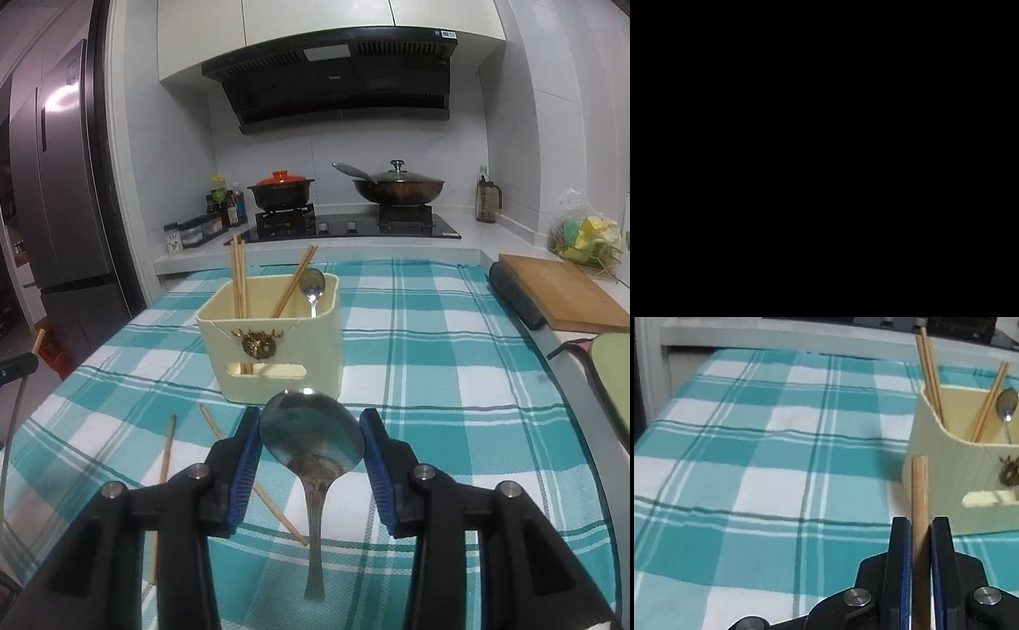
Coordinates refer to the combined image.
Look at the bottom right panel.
What is the depth value of the wooden chopstick seen at x=918, y=495?
Close to 13.1 centimetres.
How far does point x=936, y=322 lie from the point of view of this shot?
I'd estimate 93.0 centimetres.
Depth of point x=673, y=590 from the viewer?
That's 28.7 centimetres.
Point x=767, y=564: less than 16 centimetres from camera? Return a boolean.
False
Is point x=1016, y=506 more remote from the camera than point x=1009, y=450? Return a boolean.
True
Give me the range from the camera to the cream utensil holder seen at x=984, y=484.
Depth: 31.2 centimetres.
